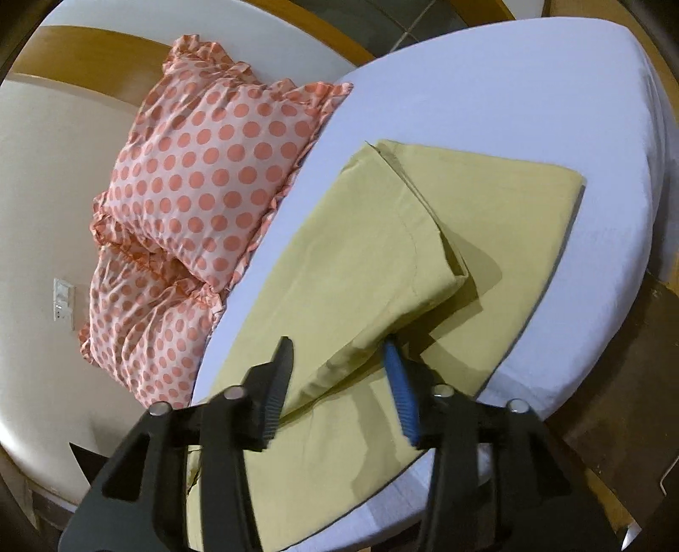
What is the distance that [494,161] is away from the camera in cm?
11.2

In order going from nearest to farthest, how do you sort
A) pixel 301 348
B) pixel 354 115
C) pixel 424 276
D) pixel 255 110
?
1. pixel 424 276
2. pixel 301 348
3. pixel 354 115
4. pixel 255 110

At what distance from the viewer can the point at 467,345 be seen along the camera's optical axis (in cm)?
9.9

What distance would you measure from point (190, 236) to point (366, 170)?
1.084ft

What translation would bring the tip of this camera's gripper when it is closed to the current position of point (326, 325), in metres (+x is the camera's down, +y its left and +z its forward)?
(-0.004, 0.010, 0.049)

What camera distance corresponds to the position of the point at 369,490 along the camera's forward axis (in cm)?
10.2

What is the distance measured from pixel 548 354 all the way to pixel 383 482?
0.315 feet

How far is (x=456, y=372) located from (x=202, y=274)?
452 millimetres

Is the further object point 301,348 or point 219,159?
point 219,159

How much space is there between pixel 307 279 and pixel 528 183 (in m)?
0.179

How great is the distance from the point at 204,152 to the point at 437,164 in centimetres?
35.9

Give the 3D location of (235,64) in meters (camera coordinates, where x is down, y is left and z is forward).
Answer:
(-0.460, 0.224, 0.395)

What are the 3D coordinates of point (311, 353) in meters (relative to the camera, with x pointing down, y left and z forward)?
(0.053, 0.019, 0.177)

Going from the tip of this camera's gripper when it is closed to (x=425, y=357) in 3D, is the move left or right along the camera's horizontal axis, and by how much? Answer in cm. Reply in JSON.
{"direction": "right", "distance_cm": 3.9}

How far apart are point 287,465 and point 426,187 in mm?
218

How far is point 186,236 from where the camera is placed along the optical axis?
15.25 inches

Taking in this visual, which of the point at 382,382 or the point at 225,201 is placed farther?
the point at 225,201

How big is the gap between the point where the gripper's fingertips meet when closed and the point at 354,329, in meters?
0.026

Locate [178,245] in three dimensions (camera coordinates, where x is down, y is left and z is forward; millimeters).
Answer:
(-56, 287, 404)

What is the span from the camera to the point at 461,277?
0.323 ft

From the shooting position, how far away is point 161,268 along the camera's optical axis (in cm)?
51.7

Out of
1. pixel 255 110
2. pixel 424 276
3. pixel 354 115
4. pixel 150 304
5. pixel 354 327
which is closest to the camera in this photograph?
pixel 424 276

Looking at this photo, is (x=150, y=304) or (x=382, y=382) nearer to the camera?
(x=382, y=382)

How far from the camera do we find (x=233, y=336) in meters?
0.364

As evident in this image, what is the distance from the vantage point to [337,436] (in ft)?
0.441

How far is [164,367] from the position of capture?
0.481 m

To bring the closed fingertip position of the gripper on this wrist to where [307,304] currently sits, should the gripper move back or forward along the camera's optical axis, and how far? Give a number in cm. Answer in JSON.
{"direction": "forward", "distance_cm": 7.9}
